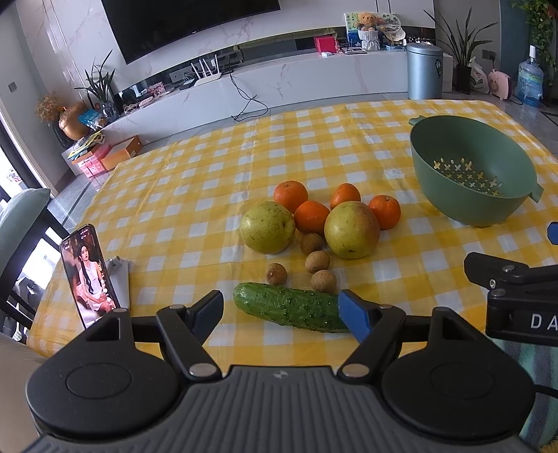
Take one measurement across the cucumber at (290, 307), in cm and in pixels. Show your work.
Physical size: about 3.5 cm
Opposite edges: (288, 325), (294, 289)
Apparent size = sqrt((294 - 288)^2 + (325 - 289)^2) = 36 px
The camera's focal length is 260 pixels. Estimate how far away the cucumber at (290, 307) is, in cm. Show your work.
Distance from the camera = focal length * physical size / apparent size = 260 * 3.5 / 36 = 25.3 cm
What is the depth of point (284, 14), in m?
1.35
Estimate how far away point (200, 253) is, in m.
0.36
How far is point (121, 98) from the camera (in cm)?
177.3
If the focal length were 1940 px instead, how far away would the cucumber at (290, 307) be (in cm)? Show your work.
Distance from the camera = focal length * physical size / apparent size = 1940 * 3.5 / 36 = 188.6 cm
